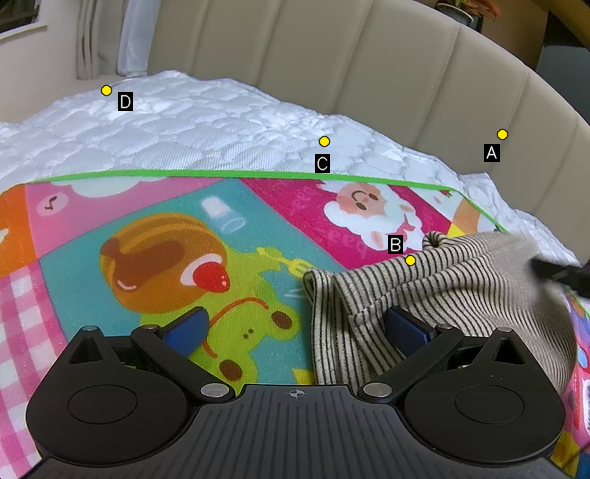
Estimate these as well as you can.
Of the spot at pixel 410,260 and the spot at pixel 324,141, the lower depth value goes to the spot at pixel 410,260.
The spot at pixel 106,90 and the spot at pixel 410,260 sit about 61.8 centimeters from each other.
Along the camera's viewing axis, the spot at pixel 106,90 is 40.2 centimeters out.
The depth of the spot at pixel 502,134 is 43.9 centimeters.
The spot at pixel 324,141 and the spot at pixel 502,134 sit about 41.0 centimeters from each other.
